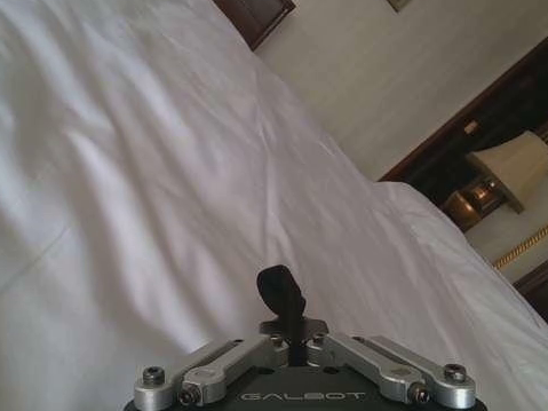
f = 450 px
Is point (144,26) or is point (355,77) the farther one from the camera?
point (355,77)
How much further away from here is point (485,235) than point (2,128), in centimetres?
245.4
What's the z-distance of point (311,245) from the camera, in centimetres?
43.5
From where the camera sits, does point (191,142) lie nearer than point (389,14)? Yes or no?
yes
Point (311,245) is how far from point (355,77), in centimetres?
327.2
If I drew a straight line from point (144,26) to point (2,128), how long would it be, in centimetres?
43.1
